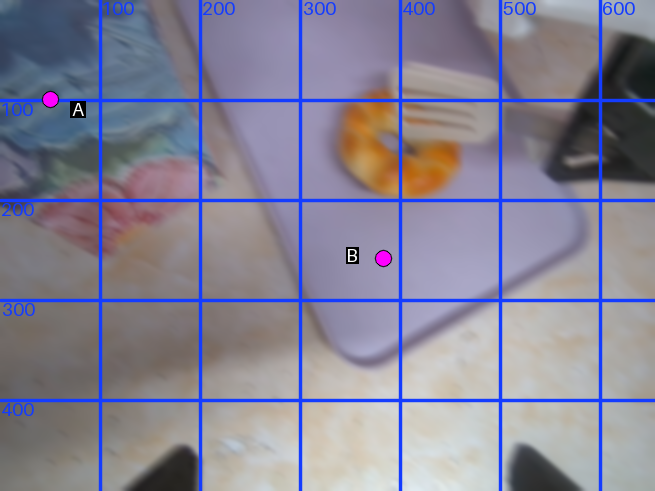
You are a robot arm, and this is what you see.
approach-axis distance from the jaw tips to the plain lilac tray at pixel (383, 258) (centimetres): 19.3
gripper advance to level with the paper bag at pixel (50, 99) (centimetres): 10.9
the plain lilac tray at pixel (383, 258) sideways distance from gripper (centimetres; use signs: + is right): 2.9
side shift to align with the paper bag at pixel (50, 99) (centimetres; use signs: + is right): -13.8
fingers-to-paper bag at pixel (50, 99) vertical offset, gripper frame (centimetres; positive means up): 9.2
